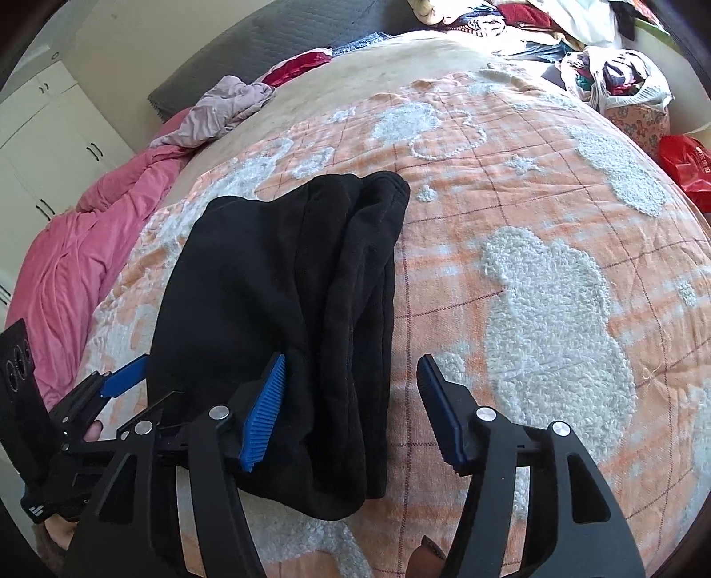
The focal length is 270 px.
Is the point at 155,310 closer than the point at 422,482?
No

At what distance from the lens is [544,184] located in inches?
7.31

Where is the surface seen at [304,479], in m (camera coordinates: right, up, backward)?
(-0.021, -0.079, -0.094)

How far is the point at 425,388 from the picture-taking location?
0.320 feet

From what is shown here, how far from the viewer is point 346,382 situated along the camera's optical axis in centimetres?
11.4

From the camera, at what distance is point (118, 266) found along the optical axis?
581 millimetres

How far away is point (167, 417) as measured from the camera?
0.113 m

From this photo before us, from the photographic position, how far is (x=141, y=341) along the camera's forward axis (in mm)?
312

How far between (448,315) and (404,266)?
0.055m

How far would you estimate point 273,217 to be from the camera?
0.661 ft

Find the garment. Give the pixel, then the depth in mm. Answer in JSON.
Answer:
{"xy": [284, 303], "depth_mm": 145}

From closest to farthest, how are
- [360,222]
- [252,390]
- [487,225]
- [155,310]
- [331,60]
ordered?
[252,390] < [360,222] < [487,225] < [155,310] < [331,60]

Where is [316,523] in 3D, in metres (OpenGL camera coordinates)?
(-0.023, -0.146, -0.125)

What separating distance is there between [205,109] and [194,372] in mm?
1162

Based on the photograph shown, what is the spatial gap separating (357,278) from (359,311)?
1.7 cm

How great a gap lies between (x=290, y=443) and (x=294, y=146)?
479mm

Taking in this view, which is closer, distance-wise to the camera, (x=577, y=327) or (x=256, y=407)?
(x=256, y=407)

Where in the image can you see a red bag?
(685,169)

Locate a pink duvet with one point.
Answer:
(80, 248)

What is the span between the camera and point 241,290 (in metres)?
0.159
